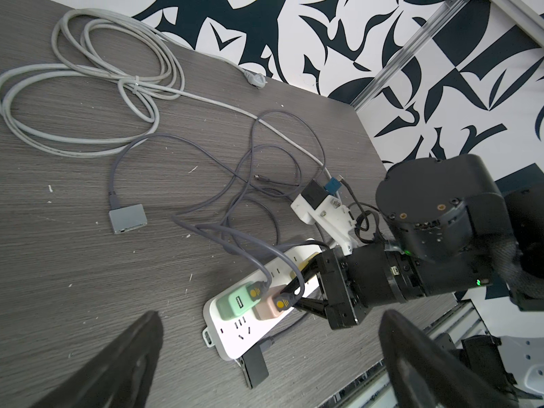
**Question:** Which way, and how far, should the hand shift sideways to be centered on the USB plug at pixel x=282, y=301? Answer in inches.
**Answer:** Should be 0.7 in to the right.

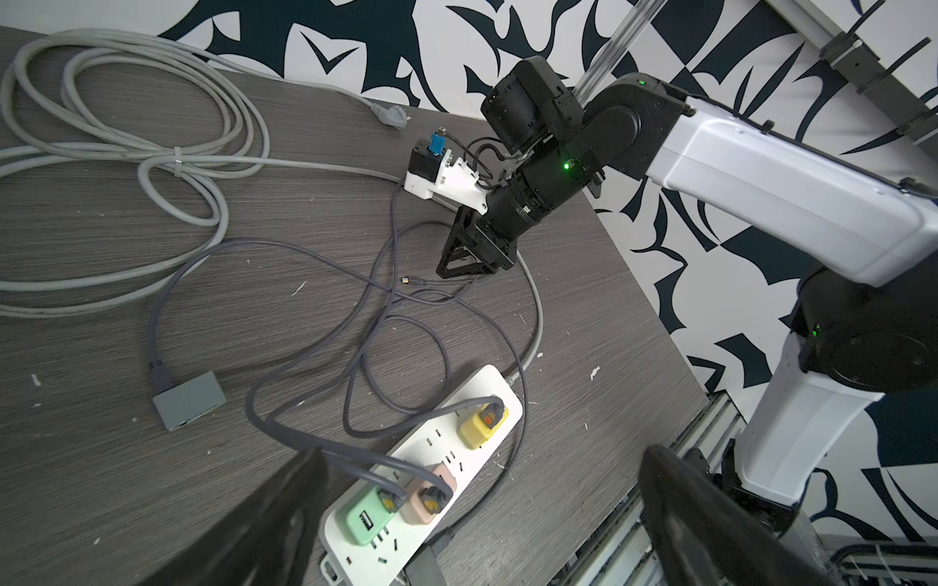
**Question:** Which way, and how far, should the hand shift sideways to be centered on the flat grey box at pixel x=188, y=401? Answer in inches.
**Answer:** Should be 9.2 in to the left.

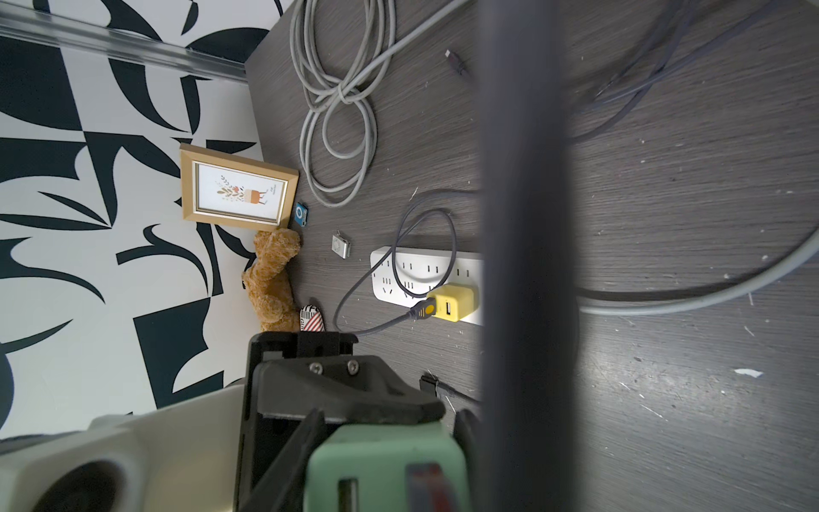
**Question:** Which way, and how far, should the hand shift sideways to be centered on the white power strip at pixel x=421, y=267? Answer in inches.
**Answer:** Should be 1.2 in to the right.

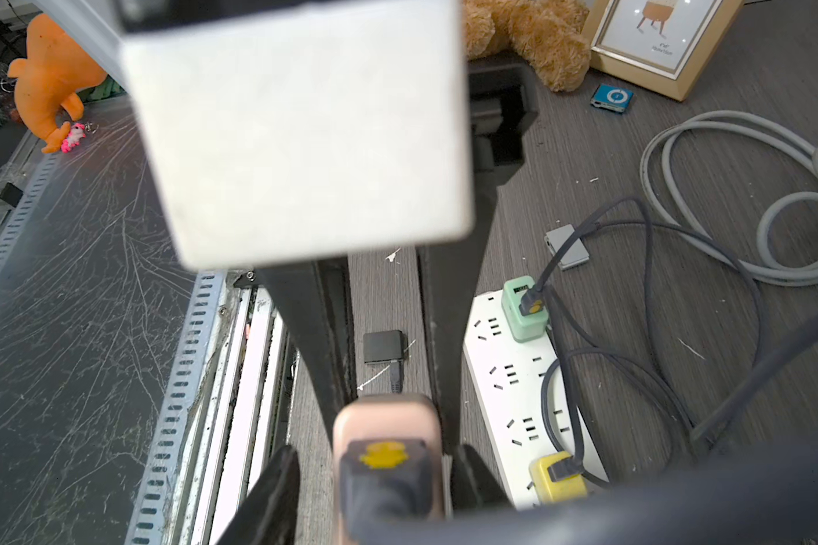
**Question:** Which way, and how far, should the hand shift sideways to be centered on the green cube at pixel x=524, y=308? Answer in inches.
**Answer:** Should be 4.4 in to the right.

